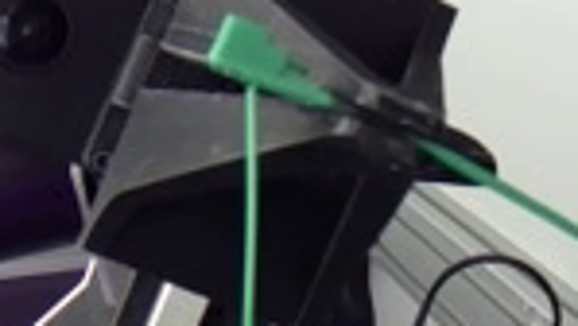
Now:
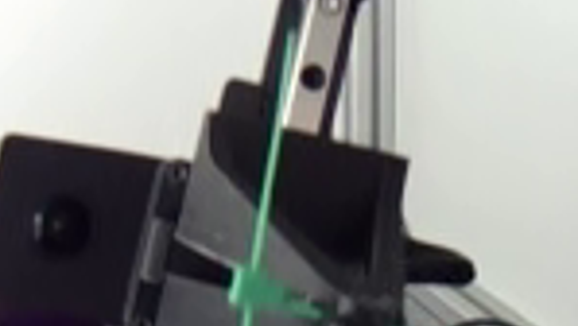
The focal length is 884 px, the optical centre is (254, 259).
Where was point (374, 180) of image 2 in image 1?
moved
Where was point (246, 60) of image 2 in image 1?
out of view
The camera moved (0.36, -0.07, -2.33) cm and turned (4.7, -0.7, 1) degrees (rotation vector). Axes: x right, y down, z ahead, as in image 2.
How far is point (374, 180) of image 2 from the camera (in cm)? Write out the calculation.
Match in image 1: it moved, so can't triangulate
Depth ≈ 20.0 cm
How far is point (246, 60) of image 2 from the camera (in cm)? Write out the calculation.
Match in image 1: out of view, so can't triangulate
Depth ≈ 79.7 cm
